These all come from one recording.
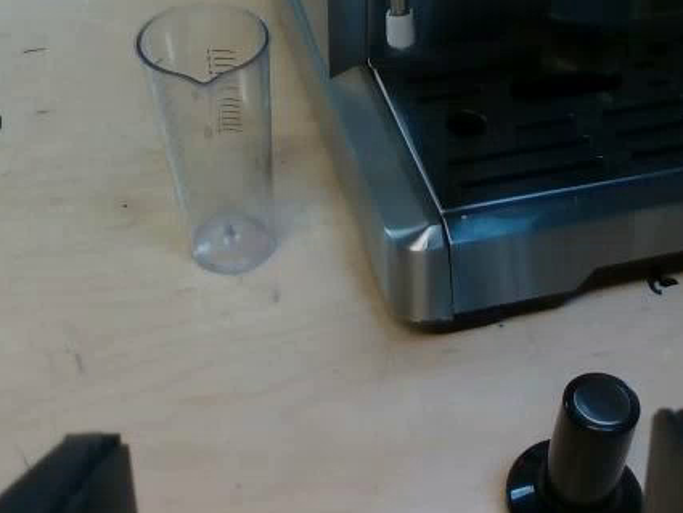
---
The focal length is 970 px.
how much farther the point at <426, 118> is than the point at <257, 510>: 76 millimeters.
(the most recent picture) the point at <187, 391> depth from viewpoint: 400 millimeters.
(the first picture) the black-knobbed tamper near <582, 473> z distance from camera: 323 millimeters.
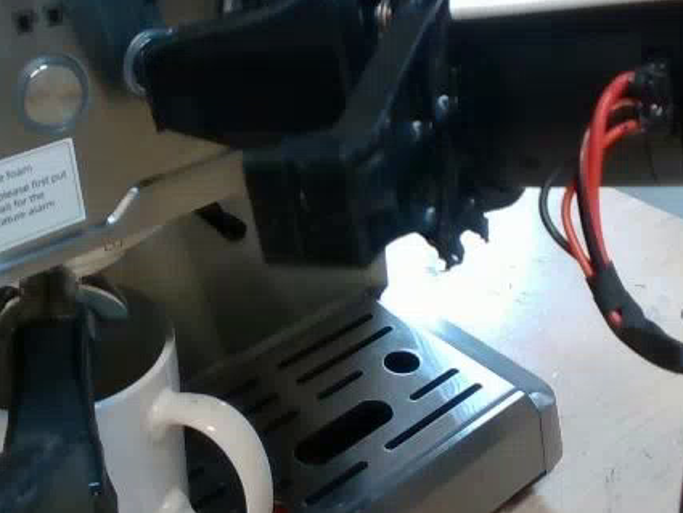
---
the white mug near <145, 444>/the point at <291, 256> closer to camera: The point at <291, 256>.
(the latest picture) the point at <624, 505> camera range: 490 millimeters.
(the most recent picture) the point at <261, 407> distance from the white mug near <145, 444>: 121 millimeters.
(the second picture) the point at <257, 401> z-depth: 465 millimeters.
